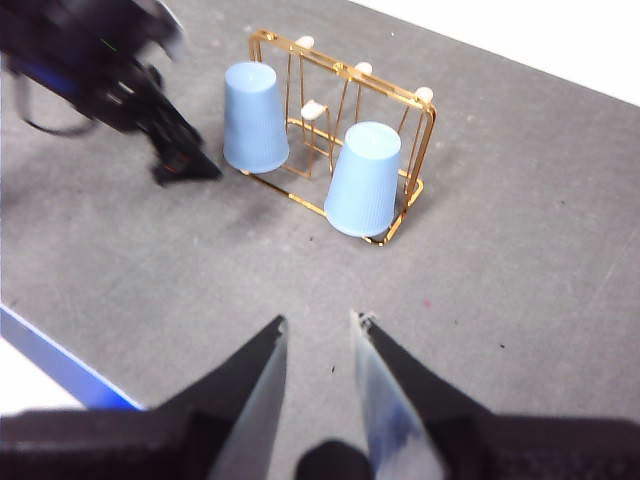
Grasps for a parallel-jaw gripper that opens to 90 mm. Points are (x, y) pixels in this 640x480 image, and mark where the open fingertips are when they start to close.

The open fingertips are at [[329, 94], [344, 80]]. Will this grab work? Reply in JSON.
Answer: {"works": true}

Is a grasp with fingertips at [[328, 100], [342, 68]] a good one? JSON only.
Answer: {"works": true}

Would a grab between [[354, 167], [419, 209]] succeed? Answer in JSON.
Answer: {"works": false, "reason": "finger_hits_object"}

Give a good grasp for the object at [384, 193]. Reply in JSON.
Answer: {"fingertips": [[328, 161], [407, 176]]}

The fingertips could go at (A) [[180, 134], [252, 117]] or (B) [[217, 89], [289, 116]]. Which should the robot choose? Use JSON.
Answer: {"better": "B", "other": "finger_hits_object"}

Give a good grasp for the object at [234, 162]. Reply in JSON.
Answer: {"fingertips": [[214, 108], [291, 104]]}

